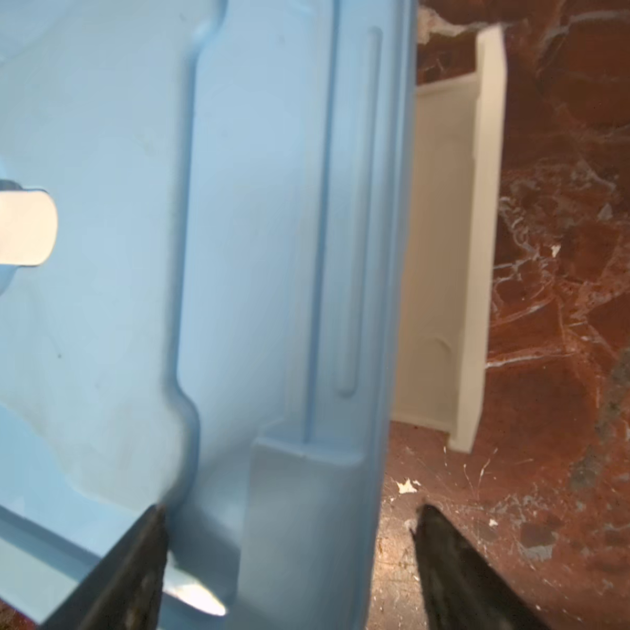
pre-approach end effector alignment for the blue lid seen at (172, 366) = 3 centimeters left; 3 centimeters up
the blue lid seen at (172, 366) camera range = 10 centimeters
